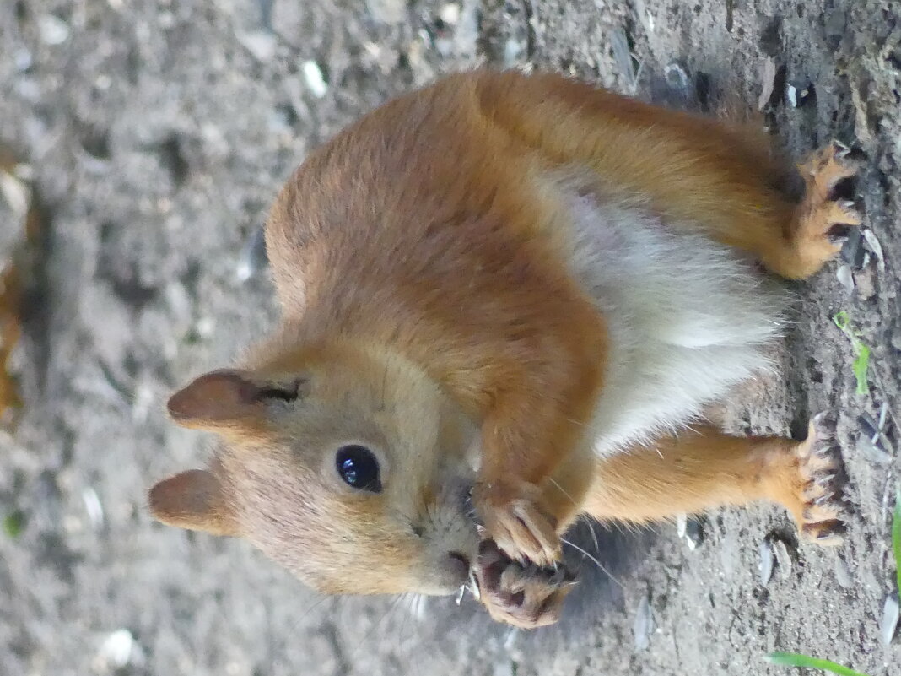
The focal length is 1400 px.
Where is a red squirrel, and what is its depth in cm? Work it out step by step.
Position in the image: (512, 342)
Edges: (155, 509), (858, 163)
Apparent span = sqrt((858 - 155)^2 + (509 - 163)^2) = 784 px
True span ≈ 16.0 cm
Distance from the camera = focal length * true span / apparent span = 1400 * 16.0 / 784 = 28.6 cm
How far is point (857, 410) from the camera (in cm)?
27.2
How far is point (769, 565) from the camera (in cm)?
31.0
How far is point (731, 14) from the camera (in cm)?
30.2
